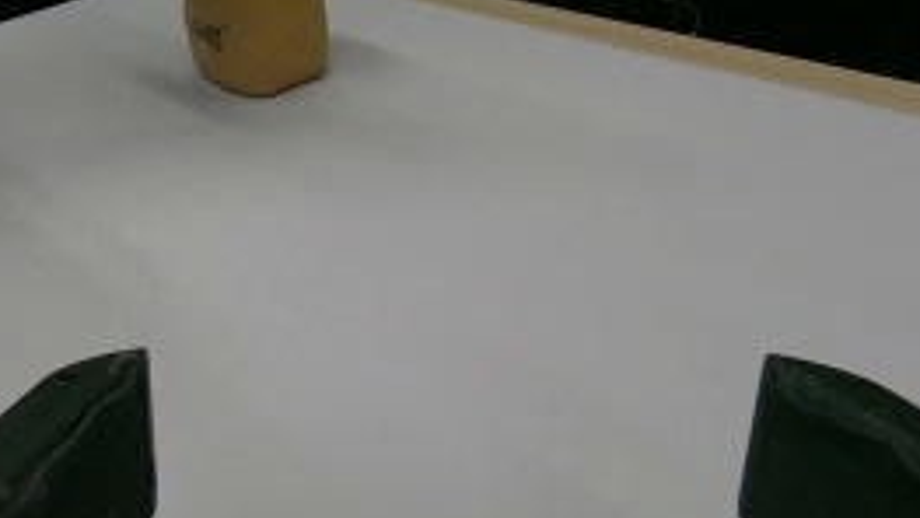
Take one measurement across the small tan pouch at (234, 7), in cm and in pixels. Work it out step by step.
True size ≈ 7.7 cm
Edge pixels: (185, 11), (325, 1)
Apparent size = √((325 − 185)² + (11 − 1)²) = 140 px
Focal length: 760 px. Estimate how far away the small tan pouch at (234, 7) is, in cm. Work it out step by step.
Distance from the camera = focal length × true size / apparent size = 760 × 7.7 / 140 = 41.8 cm
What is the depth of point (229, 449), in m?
0.229
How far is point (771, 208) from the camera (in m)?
0.301
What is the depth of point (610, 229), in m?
0.300
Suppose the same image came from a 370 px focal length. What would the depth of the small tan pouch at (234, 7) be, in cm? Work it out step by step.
Distance from the camera = focal length × true size / apparent size = 370 × 7.7 / 140 = 20.4 cm
